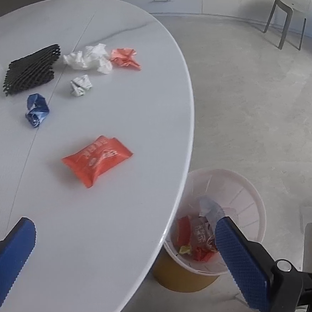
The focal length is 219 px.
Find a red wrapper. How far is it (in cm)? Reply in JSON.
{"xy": [97, 159], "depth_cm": 26.6}
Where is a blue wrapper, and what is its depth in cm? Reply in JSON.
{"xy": [37, 110], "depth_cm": 33.7}
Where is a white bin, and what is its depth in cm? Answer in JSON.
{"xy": [249, 197], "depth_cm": 46.8}
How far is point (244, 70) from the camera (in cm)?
133.6
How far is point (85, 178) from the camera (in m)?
0.26
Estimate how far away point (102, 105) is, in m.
0.34
